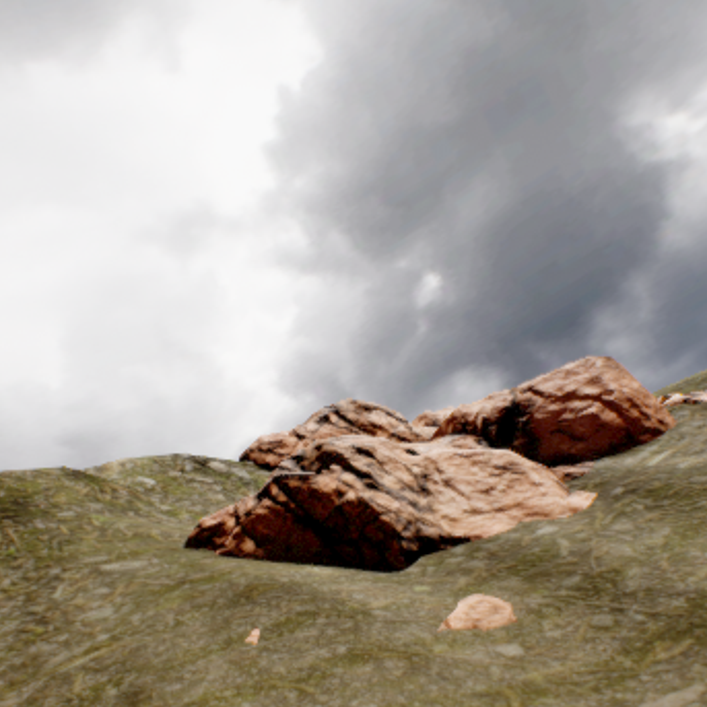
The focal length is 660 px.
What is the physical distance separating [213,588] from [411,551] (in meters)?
8.14

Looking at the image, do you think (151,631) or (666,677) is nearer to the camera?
(666,677)

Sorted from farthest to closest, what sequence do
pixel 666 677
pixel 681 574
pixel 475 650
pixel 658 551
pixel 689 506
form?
pixel 689 506 → pixel 658 551 → pixel 681 574 → pixel 475 650 → pixel 666 677

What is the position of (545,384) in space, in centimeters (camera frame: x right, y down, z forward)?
(1067, 209, 3741)

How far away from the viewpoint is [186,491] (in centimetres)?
4593

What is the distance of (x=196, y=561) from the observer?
93.5 ft

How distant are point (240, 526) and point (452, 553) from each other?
33.3 feet

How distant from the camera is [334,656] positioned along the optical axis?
17429 millimetres

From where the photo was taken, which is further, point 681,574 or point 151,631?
point 151,631

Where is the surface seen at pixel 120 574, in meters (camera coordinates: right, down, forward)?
(-10.56, 10.10, 28.26)

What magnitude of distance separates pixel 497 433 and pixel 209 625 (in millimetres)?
20090

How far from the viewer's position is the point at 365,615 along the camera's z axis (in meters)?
20.2

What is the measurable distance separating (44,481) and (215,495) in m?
11.3

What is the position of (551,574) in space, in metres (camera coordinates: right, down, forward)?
(6.66, 7.57, 21.50)

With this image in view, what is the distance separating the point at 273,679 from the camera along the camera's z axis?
16562 mm

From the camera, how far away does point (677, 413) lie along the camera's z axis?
34526mm

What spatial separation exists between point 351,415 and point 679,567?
38.5 m

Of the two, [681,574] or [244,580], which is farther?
[244,580]

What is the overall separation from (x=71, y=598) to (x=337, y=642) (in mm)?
14205

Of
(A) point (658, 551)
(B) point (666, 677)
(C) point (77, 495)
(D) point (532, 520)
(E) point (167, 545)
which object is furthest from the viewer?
(C) point (77, 495)

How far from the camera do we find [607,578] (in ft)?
66.1

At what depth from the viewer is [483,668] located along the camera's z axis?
16299 millimetres

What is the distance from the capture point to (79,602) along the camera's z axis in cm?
2559
